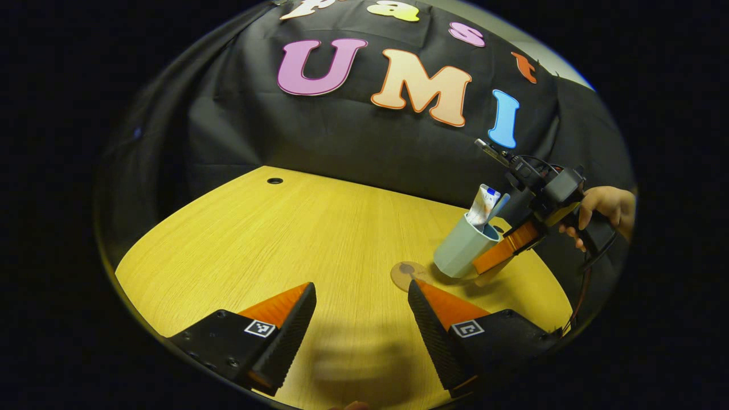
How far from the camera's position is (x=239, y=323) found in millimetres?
59

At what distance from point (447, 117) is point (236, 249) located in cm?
74.6

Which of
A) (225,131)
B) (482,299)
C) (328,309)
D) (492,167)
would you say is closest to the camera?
(328,309)

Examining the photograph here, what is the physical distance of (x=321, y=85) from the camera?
44.6 centimetres

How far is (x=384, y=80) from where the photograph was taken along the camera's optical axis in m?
0.46

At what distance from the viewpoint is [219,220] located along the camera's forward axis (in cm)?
29.2

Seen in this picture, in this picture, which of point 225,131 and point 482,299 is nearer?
point 482,299

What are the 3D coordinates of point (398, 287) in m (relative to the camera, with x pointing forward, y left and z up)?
(0.274, -0.054, -0.152)

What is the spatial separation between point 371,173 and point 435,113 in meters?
0.35

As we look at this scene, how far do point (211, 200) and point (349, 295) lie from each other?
417mm

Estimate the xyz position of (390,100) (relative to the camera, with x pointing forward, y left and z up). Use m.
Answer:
(0.500, -0.083, 0.400)

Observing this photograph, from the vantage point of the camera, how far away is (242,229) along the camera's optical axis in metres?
0.30

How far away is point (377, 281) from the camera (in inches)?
11.02

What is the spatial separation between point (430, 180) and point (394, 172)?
0.507 ft

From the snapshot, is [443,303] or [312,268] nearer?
[443,303]

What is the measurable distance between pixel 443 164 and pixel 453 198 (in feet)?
0.60

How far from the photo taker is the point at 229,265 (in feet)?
0.70

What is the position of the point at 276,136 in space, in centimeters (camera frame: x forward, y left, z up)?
(54.4, 31.6, 28.6)

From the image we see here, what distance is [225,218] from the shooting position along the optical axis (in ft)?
1.00

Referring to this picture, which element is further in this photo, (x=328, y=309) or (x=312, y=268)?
(x=312, y=268)

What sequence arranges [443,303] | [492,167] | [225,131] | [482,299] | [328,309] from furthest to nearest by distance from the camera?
[492,167] → [225,131] → [482,299] → [328,309] → [443,303]

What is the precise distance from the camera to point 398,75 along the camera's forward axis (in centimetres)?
44.5

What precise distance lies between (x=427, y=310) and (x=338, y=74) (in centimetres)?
65.8
